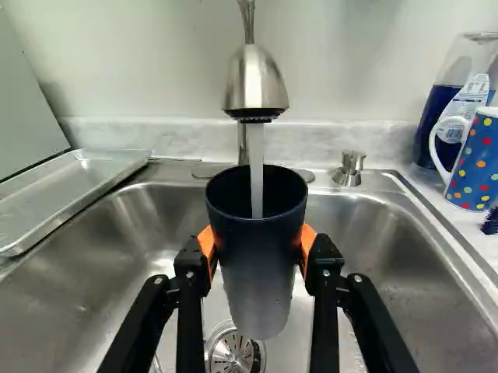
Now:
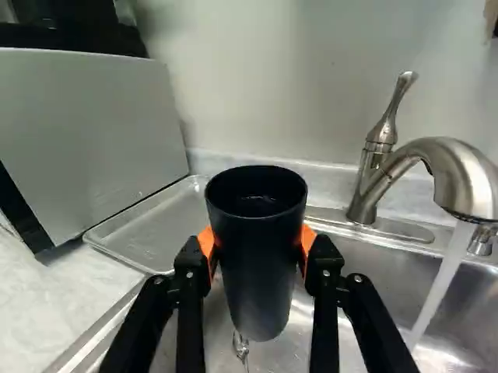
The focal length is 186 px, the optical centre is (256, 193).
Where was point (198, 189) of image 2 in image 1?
[85, 165]
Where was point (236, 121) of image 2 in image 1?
[113, 77]
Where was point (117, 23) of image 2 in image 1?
out of view
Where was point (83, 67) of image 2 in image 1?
out of view
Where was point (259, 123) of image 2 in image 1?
[140, 77]
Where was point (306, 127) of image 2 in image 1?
[192, 79]
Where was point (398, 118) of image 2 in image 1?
[275, 62]
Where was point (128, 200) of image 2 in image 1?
out of view
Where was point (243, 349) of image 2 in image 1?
hidden
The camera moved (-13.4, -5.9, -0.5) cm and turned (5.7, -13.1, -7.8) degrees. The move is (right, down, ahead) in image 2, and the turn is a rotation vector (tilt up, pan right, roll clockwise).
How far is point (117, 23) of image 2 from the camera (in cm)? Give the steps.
In image 1: out of view, so can't triangulate
Depth ~ 36.2 cm
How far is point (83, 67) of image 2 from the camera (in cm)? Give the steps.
In image 1: out of view, so can't triangulate
Depth ~ 30.1 cm
